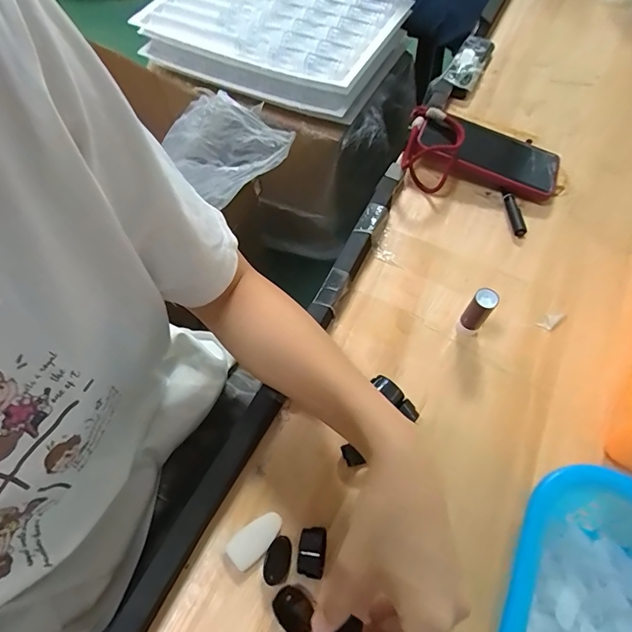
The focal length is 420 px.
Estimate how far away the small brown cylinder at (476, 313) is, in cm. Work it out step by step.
Endpoints: (492, 289), (466, 331)
Real size ≈ 4.6 cm
Size in pixels = sqrt((492 - 466)^2 + (331 - 289)^2) = 49 px
Distance = focal length * real size / size in pixels = 420 * 4.6 / 49 = 39.4 cm
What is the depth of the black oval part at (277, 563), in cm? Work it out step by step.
Endpoints: (282, 535), (272, 586)
Real size ≈ 4.0 cm
Size in pixels = sqrt((282 - 272)^2 + (586 - 535)^2) = 52 px
Distance = focal length * real size / size in pixels = 420 * 4.0 / 52 = 32.3 cm
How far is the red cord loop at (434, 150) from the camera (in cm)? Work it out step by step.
Endpoints: (449, 115), (418, 188)
Real size ≈ 9.4 cm
Size in pixels = sqrt((449 - 418)^2 + (188 - 115)^2) = 79 px
Distance = focal length * real size / size in pixels = 420 * 9.4 / 79 = 50.0 cm
